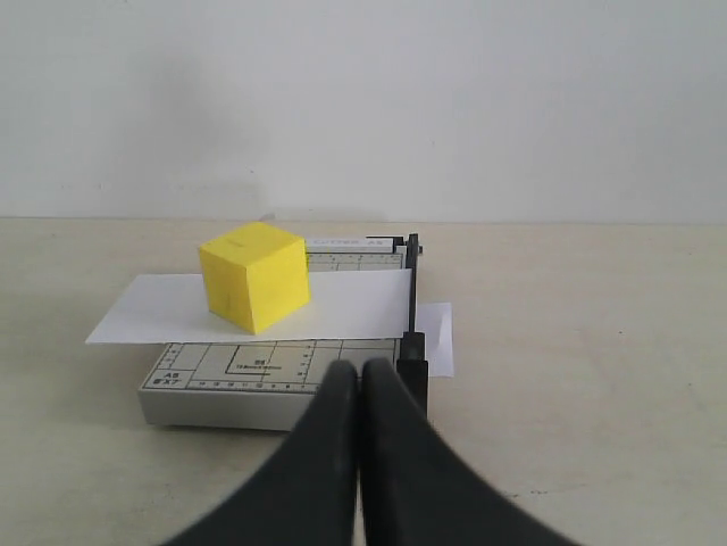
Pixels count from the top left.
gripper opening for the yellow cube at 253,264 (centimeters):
8.2
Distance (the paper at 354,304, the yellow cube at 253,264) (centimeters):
9.9
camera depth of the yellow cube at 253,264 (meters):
0.412
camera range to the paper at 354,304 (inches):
18.4
